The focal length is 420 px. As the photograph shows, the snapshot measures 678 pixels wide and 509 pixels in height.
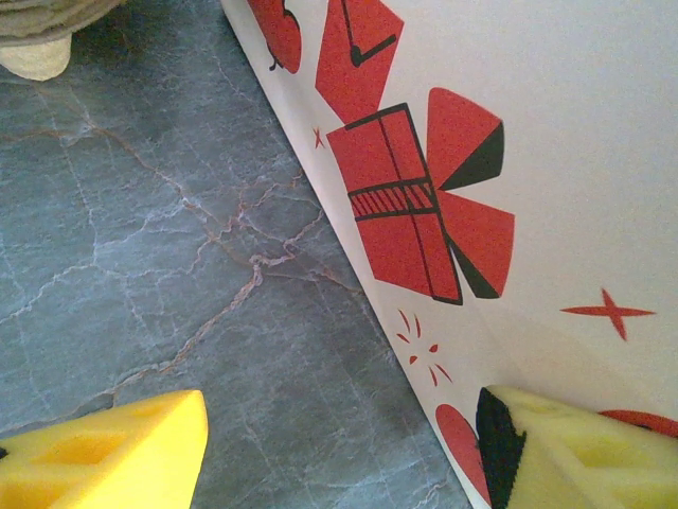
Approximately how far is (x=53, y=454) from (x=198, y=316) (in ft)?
0.187

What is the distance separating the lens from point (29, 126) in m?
0.121

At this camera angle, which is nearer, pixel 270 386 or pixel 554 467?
pixel 554 467

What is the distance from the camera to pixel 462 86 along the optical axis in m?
0.071

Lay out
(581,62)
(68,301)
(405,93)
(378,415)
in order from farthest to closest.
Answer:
(378,415), (68,301), (405,93), (581,62)

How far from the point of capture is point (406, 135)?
0.290 feet

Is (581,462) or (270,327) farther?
(270,327)

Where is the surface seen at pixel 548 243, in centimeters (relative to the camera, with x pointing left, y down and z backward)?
(-3.6, -0.2, -6.9)

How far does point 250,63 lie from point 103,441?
0.410ft

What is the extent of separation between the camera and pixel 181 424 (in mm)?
83

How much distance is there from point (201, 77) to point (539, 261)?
0.124 metres

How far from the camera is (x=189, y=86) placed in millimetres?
140

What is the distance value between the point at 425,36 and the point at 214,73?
95 mm

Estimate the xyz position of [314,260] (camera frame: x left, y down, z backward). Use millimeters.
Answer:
(7, 2, -139)

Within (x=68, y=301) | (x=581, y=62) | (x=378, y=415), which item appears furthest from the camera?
(x=378, y=415)

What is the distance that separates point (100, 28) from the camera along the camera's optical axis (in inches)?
5.33

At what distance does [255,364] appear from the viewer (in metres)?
0.125

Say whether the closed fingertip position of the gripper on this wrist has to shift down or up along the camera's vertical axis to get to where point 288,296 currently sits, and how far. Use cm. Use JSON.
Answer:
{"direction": "up", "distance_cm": 2.2}

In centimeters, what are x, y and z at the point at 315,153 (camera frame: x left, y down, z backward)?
(0.6, -3.2, -13.0)

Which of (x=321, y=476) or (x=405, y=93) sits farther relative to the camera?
(x=321, y=476)

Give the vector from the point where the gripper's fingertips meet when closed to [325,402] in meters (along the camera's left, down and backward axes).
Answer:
(0.004, 0.011, -0.035)

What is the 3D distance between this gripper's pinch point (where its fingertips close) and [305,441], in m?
0.038

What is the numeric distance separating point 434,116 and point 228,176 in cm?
7.9

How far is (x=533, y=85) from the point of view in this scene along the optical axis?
62 millimetres

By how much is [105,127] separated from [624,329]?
0.142m

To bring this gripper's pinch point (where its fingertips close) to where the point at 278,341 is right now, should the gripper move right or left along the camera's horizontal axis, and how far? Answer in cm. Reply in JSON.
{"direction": "left", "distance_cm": 1.8}

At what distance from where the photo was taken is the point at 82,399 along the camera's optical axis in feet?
0.356
